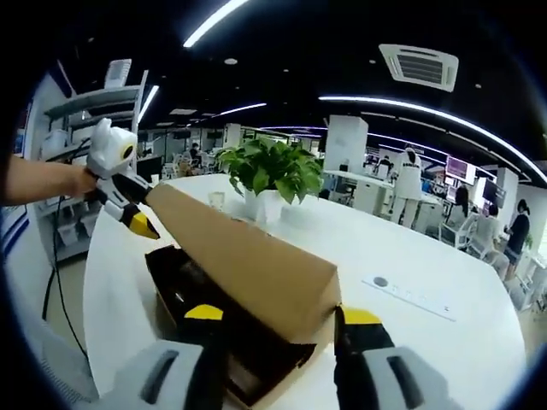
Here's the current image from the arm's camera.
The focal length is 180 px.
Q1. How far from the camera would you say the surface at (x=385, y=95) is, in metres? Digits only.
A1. 2.572

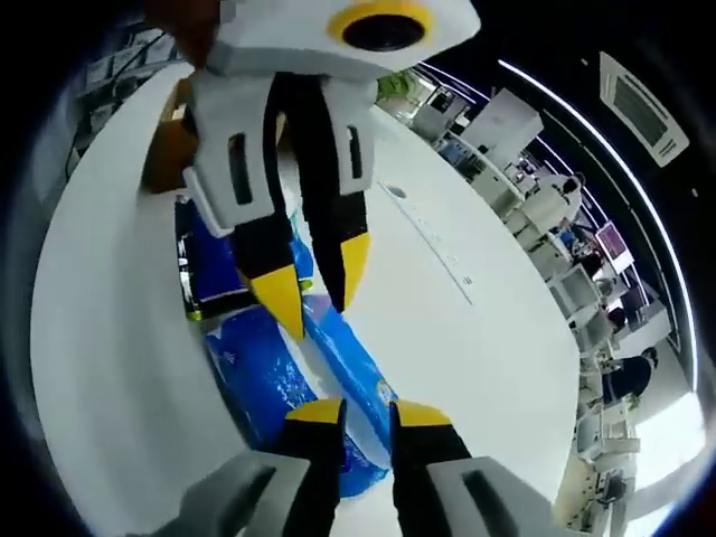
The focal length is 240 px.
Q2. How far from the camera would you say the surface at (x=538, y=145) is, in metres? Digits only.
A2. 4.060

